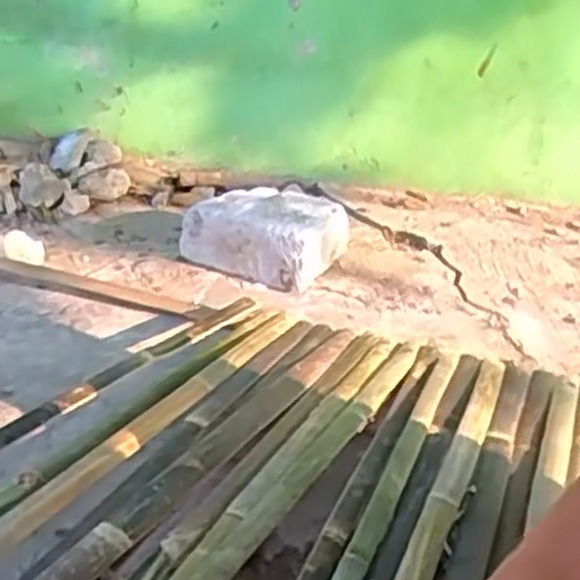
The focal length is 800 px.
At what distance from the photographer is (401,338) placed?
1131 millimetres

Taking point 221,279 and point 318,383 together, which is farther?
point 221,279

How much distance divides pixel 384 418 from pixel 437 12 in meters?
0.91

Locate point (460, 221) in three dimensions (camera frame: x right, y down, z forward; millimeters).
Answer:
(339, -138, 1598)

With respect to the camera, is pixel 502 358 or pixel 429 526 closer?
pixel 429 526

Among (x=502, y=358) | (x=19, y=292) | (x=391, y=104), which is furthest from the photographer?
(x=391, y=104)

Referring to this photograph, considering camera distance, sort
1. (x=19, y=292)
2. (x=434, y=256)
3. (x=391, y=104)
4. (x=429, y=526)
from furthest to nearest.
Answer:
(x=391, y=104) → (x=434, y=256) → (x=19, y=292) → (x=429, y=526)

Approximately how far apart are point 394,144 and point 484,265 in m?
0.37

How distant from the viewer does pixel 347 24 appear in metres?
1.56

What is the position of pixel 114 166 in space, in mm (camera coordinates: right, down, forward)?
(-363, -256, 1627)

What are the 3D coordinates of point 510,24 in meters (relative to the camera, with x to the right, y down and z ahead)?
(0.428, -0.516, 1.528)

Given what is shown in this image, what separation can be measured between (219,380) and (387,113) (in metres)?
0.87

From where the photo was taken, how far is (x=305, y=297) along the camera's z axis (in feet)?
4.17

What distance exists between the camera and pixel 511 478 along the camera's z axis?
84.1 centimetres

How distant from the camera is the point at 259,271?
1.27 meters

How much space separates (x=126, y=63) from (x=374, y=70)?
1.720ft

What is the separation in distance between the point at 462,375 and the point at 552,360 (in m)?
0.18

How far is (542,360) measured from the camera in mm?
1141

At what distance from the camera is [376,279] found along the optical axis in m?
1.36

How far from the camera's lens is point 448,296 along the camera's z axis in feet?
4.36

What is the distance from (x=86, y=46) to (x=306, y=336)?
3.122 ft

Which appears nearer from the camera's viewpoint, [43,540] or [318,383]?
[43,540]

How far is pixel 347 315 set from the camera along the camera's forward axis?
121.5cm
